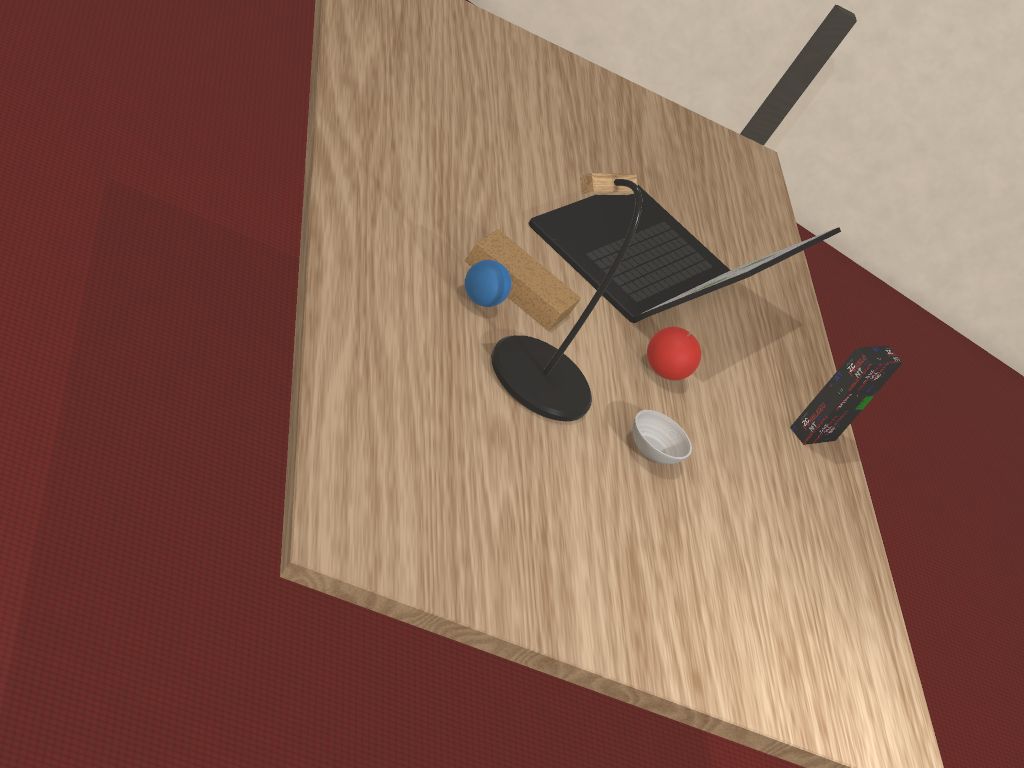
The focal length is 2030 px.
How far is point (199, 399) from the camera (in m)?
3.793
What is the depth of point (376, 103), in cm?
314.9
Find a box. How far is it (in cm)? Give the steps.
Pixel: (846, 394)
Endpoints: (803, 444), (887, 346)
Apparent size = sqrt((887 - 803)^2 + (444 - 346)^2) = 129 px
Actual size: about 19.3 cm
Distance from the camera = focal length * actual size / apparent size = 2030 * 19.3 / 129 = 303.7 cm
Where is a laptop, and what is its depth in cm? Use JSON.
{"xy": [651, 257], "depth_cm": 322.5}
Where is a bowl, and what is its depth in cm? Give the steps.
Pixel: (660, 438)
Endpoints: (636, 415), (681, 460)
Apparent size = sqrt((681 - 636)^2 + (460 - 415)^2) = 64 px
Actual size: about 8.9 cm
Distance from the camera = focal length * actual size / apparent size = 2030 * 8.9 / 64 = 282.3 cm
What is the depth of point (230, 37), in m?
4.820
